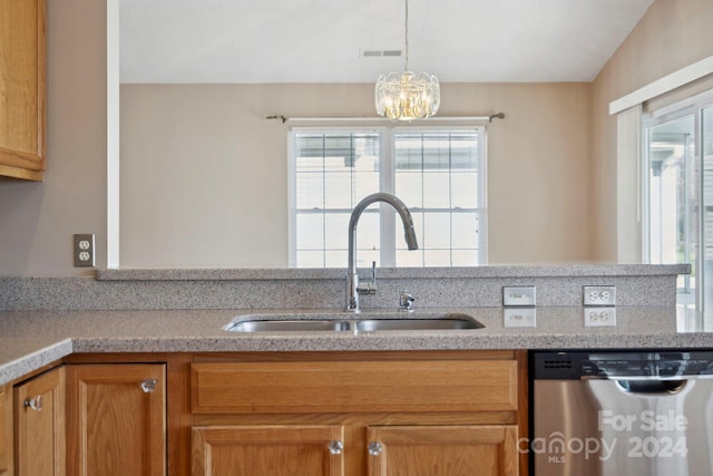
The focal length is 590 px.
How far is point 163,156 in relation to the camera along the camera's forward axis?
18.2 ft

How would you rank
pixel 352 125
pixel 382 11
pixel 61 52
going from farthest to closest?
pixel 352 125
pixel 382 11
pixel 61 52

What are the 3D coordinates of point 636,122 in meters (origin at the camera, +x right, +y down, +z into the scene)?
(2.27, -0.94, 4.80)

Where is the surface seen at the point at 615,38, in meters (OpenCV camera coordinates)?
(2.18, -1.68, 4.99)

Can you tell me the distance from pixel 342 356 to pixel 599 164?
476 cm

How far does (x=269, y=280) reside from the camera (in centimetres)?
194

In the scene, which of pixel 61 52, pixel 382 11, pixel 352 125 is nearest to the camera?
pixel 61 52

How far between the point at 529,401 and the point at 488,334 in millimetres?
191

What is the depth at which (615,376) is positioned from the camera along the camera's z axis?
140 cm

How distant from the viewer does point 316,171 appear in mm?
5664

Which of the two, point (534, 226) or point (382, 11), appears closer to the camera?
point (382, 11)

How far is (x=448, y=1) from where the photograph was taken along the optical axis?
4570mm

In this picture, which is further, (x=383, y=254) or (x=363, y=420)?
(x=383, y=254)

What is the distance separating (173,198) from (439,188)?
2.51 m

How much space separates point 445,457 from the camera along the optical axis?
1.40 metres

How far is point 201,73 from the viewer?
17.7ft

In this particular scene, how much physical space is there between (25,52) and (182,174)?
3.85m

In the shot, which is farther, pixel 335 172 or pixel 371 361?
pixel 335 172

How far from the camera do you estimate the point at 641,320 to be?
164 centimetres

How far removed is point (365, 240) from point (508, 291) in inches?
146

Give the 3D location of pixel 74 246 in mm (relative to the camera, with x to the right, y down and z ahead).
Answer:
(-915, 29, 1925)

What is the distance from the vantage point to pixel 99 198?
1.92 m

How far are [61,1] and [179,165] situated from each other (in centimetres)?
372
